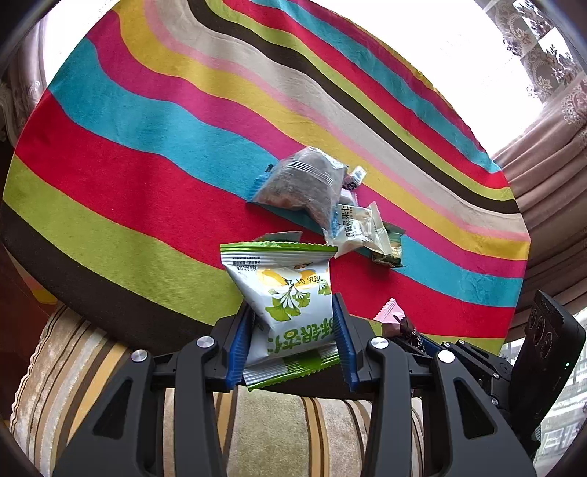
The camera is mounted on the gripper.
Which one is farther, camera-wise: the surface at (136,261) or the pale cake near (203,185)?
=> not visible
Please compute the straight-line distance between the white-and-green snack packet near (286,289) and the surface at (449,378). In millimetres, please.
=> 75
